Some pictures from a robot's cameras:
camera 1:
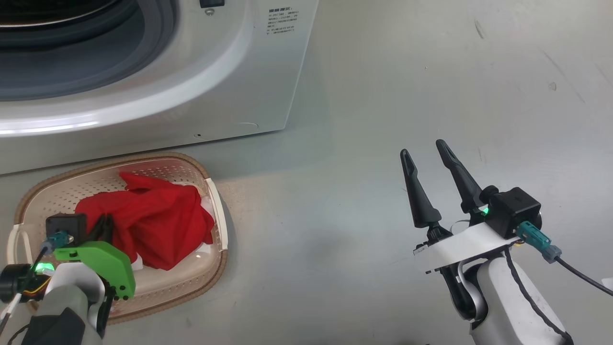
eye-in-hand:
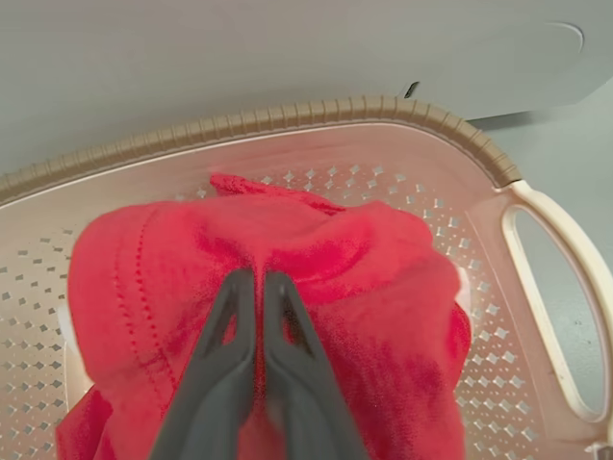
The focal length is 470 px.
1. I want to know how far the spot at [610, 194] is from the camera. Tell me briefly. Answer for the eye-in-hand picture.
The spot at [610, 194] appears at a camera distance of 429 mm.
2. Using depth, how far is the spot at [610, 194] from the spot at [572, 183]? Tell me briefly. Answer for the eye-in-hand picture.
As the crow flies, the spot at [610, 194] to the spot at [572, 183] is 41 mm.
